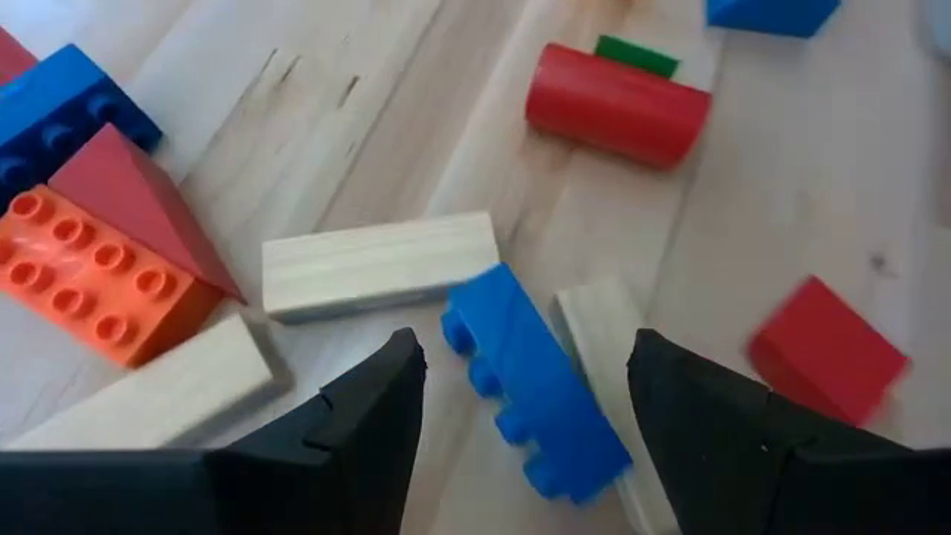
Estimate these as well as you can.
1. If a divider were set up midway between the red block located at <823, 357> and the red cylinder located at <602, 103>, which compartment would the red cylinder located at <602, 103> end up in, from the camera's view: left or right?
left
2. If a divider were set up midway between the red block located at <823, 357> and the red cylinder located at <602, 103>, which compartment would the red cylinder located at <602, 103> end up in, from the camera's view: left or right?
left
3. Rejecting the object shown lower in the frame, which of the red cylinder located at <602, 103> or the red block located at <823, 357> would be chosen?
the red cylinder
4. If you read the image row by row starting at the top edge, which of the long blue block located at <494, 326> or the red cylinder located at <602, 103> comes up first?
the red cylinder
